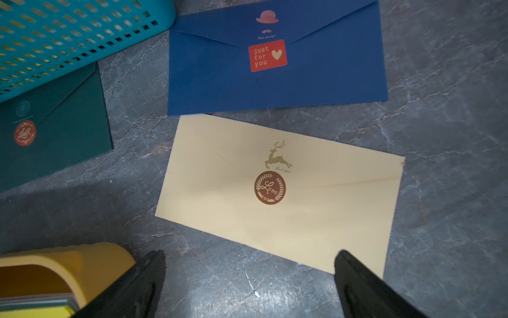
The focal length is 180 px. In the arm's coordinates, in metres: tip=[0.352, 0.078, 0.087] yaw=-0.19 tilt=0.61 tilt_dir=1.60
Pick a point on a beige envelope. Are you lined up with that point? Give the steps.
Beige envelope: pixel (275, 220)
Where the gripper would land if it went straight down: (262, 225)
Offset right in the picture ≈ 0.012 m
Offset up in the picture ≈ 0.005 m
Picture right, in the arm's axes = (cos(yaw), sin(yaw)) = (cos(-0.19), sin(-0.19)) = (0.982, -0.189)
Picture up, in the arm's axes = (-sin(yaw), cos(yaw)) = (0.189, 0.982)
Move = offset right * picture right + offset up * picture up = 0.012 * (0.982, -0.189) + 0.005 * (0.189, 0.982) = (0.013, 0.003) m
New position = tip + move = (0.352, 0.078) + (0.013, 0.003) = (0.365, 0.081) m
Length of the move = sqrt(0.013^2 + 0.003^2) = 0.013 m
Lined up (within 0.02 m)? 0.013 < 0.02, so yes
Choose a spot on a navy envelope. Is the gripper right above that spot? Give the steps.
Navy envelope: pixel (275, 85)
Where the gripper would land if it went straight down: (262, 225)
Offset right in the picture ≈ 0.014 m
Offset up in the picture ≈ 0.130 m
Picture right, in the arm's axes = (cos(yaw), sin(yaw)) = (cos(-0.19), sin(-0.19)) = (0.982, -0.189)
Picture up, in the arm's axes = (-sin(yaw), cos(yaw)) = (0.189, 0.982)
Move = offset right * picture right + offset up * picture up = 0.014 * (0.982, -0.189) + 0.130 * (0.189, 0.982) = (0.038, 0.125) m
New position = tip + move = (0.352, 0.078) + (0.038, 0.125) = (0.390, 0.203) m
Length of the move = sqrt(0.038^2 + 0.125^2) = 0.131 m
Lined up (within 0.02 m)? 0.131 >= 0.02, so no
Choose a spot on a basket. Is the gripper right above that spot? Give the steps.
Basket: pixel (54, 41)
Where the gripper would land if it went straight down: (262, 225)
Offset right in the picture ≈ -0.189 m
Offset up in the picture ≈ 0.158 m
Picture right, in the arm's axes = (cos(yaw), sin(yaw)) = (cos(-0.19), sin(-0.19)) = (0.982, -0.189)
Picture up, in the arm's axes = (-sin(yaw), cos(yaw)) = (0.189, 0.982)
Move = offset right * picture right + offset up * picture up = -0.189 * (0.982, -0.189) + 0.158 * (0.189, 0.982) = (-0.156, 0.191) m
New position = tip + move = (0.352, 0.078) + (-0.156, 0.191) = (0.196, 0.269) m
Length of the move = sqrt((-0.156)^2 + 0.191^2) = 0.247 m
Lined up (within 0.02 m)? 0.247 >= 0.02, so no
